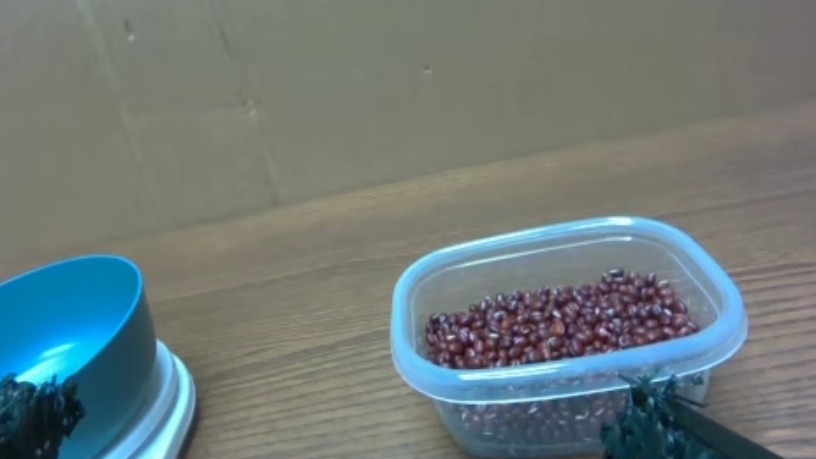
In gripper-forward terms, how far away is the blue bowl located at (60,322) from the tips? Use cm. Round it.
26 cm.
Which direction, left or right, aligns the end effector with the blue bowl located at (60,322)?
Left.
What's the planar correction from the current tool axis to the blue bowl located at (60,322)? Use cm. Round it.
Left 20 cm, down 17 cm.
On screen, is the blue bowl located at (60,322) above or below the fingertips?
Above.
